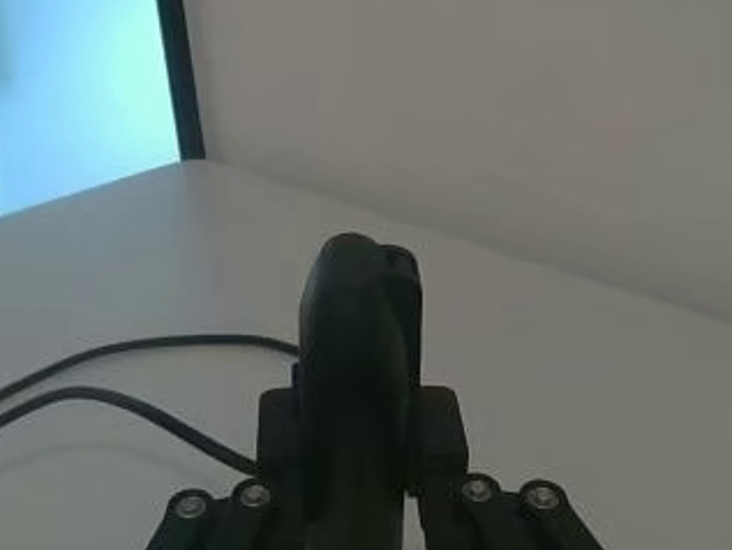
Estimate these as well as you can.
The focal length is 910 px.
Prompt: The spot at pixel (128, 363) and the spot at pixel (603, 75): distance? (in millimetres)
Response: The distance from the spot at pixel (128, 363) to the spot at pixel (603, 75) is 308 mm.

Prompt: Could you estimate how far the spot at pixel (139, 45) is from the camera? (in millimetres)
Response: The distance between the lens and the spot at pixel (139, 45) is 900 mm.

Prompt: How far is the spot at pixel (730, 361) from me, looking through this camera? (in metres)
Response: Along the camera's viewing axis, the spot at pixel (730, 361) is 0.45 m out.

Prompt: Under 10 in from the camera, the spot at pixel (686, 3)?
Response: Nope.

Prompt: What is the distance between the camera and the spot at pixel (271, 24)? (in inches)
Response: The camera sees the spot at pixel (271, 24) at a depth of 28 in.

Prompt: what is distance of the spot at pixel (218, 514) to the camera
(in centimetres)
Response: The spot at pixel (218, 514) sits 15 cm from the camera.

